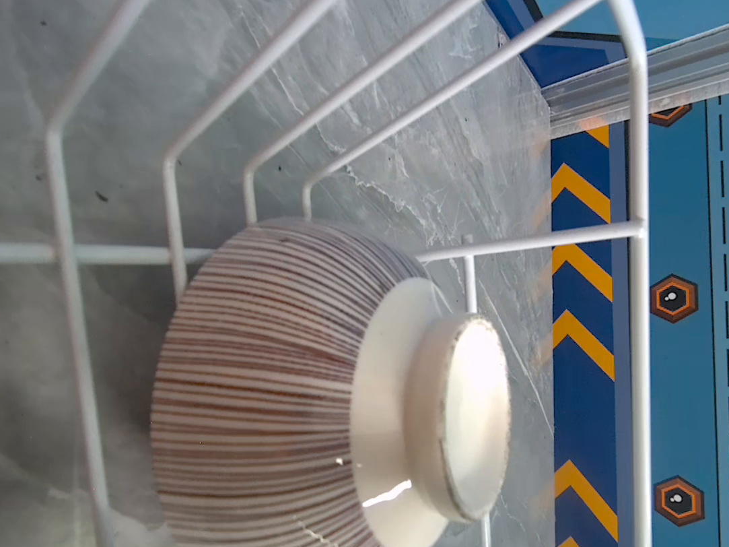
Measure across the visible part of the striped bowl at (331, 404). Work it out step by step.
Real span ~ 9.2 cm
Edge pixels: (151, 415), (509, 415)
Apparent span = 509 - 151 = 358 px
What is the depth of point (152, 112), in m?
0.132
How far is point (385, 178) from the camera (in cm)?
23.4
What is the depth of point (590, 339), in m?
0.525
